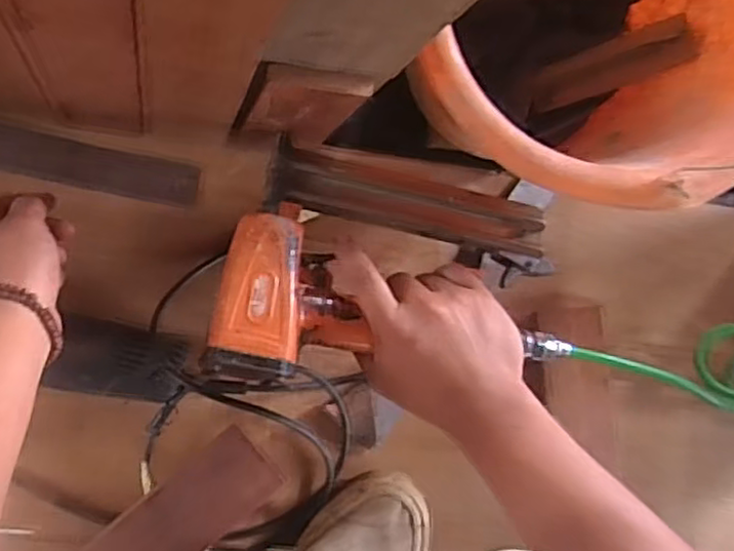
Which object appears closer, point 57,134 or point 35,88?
point 35,88

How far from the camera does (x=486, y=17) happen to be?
59.5cm

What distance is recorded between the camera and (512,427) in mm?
438

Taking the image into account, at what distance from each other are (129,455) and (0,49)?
32.7 cm

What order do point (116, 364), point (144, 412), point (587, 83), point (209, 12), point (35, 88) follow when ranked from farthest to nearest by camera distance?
1. point (587, 83)
2. point (144, 412)
3. point (116, 364)
4. point (35, 88)
5. point (209, 12)

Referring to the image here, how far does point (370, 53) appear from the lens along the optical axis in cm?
39.0

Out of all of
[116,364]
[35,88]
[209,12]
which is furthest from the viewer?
[116,364]

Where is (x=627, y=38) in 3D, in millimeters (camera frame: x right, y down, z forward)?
(203, -189, 592)

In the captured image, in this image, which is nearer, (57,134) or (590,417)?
(57,134)

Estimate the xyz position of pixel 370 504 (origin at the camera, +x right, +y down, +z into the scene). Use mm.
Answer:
(0, 186, 565)

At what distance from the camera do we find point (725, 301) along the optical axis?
0.717 meters

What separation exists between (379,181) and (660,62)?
0.256m

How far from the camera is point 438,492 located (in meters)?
0.625

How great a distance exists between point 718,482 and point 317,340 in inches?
18.42

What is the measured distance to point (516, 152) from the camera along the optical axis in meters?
0.447

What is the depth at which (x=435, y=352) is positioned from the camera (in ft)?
1.453

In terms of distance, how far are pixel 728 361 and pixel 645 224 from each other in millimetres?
161

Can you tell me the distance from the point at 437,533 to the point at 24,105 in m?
0.490

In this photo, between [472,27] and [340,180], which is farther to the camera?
[472,27]

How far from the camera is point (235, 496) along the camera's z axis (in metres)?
0.540

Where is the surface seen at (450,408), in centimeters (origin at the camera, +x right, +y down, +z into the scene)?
(5.0, 8.4, 44.8)

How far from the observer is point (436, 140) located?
63.4 cm

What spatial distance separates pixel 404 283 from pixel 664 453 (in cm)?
35.7
